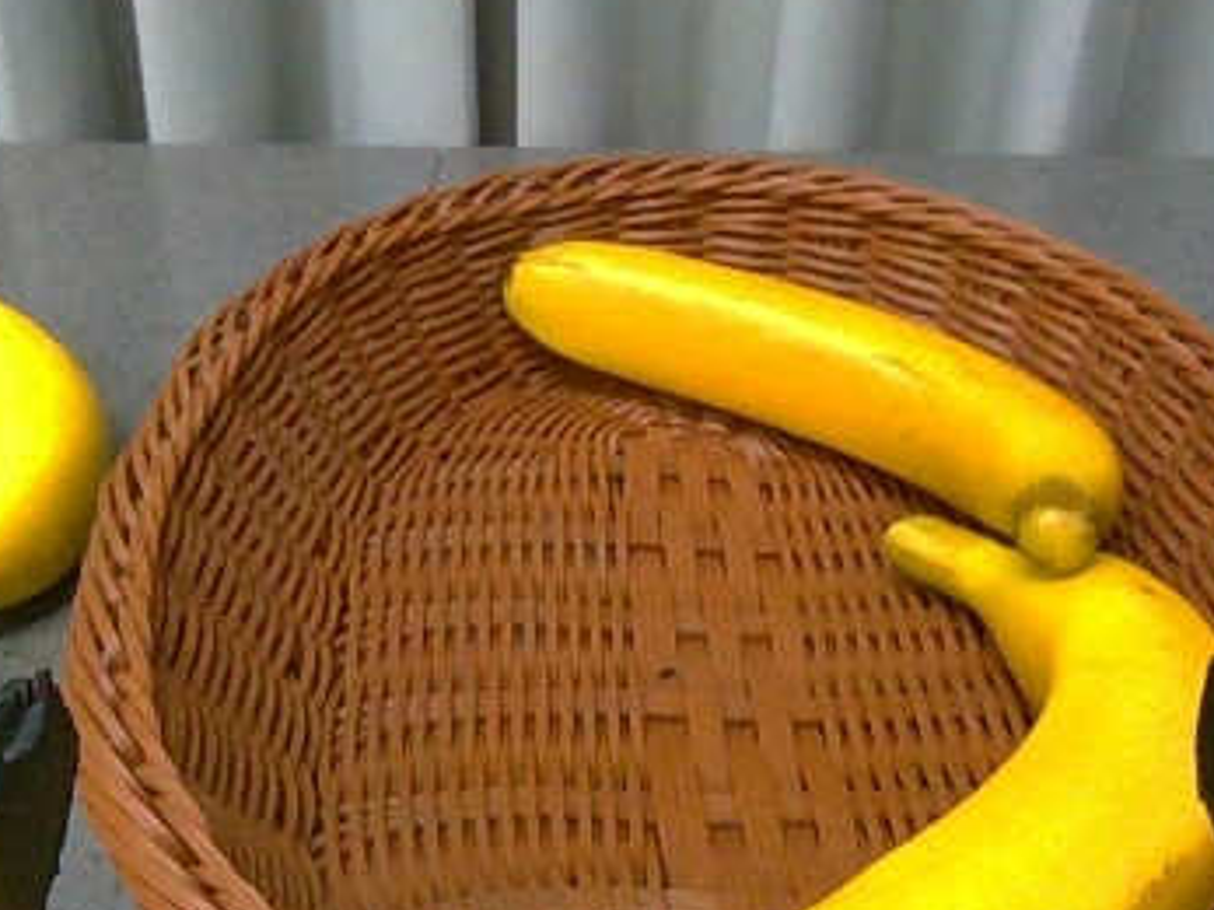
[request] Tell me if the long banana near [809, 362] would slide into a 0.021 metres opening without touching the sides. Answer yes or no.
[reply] no
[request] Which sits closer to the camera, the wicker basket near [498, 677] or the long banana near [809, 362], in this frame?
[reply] wicker basket
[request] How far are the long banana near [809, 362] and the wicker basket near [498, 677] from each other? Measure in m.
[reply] 0.123
